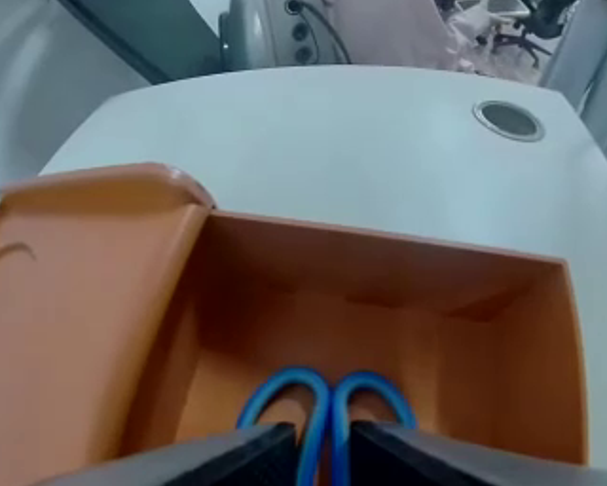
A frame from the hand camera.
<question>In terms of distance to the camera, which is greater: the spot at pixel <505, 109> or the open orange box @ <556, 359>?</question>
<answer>spot at pixel <505, 109></answer>
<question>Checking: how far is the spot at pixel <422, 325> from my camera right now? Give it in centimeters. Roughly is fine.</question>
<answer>13</answer>
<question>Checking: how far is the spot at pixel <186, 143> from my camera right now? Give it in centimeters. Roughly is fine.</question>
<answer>26</answer>
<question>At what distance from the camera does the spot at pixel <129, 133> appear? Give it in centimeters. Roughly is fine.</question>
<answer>29</answer>
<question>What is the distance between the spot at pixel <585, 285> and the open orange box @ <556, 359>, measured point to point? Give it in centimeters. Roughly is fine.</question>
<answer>10</answer>
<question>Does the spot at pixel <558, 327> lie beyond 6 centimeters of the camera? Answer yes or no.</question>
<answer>Yes</answer>
